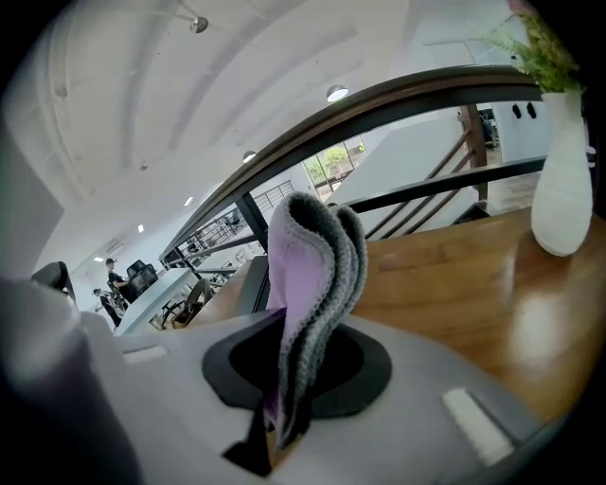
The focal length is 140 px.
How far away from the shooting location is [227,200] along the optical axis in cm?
52.6

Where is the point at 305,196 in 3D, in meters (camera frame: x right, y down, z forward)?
(0.003, -0.026, 0.080)

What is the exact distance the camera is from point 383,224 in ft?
5.49

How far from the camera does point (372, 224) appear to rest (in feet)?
5.86

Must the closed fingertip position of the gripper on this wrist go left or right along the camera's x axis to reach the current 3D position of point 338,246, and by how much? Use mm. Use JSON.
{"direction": "right", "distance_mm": 27}

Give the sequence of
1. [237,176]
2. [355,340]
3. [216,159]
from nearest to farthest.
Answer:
[355,340]
[237,176]
[216,159]

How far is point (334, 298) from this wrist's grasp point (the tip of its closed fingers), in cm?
5.0

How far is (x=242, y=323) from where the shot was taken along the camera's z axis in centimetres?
7.5

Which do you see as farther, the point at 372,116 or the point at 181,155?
the point at 181,155

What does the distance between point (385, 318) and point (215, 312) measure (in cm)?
39.9

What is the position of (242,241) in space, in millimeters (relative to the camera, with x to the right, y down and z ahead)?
(-284, -3, 673)

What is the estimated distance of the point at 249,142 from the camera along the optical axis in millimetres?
5306

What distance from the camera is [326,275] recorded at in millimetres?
70

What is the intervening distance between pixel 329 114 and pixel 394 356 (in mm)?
402

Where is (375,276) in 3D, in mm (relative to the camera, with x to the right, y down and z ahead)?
(134, 62, 237)

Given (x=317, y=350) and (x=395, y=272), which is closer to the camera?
(x=317, y=350)

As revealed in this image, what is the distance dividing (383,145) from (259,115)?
512.6cm

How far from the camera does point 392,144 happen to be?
1332 millimetres

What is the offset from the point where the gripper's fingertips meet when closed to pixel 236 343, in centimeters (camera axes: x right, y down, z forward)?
(-2.4, -0.4, -5.0)

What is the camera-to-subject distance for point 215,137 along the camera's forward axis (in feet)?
13.60

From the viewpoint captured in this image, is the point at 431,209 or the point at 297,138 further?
the point at 431,209

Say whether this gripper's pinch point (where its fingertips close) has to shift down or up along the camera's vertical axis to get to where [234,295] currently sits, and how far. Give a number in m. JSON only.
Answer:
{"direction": "down", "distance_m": 0.097}

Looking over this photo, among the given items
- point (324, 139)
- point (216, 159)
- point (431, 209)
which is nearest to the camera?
point (324, 139)

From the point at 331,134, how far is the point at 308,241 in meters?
0.34

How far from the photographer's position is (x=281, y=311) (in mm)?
91

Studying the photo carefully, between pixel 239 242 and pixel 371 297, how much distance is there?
64.9cm

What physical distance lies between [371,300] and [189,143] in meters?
6.17
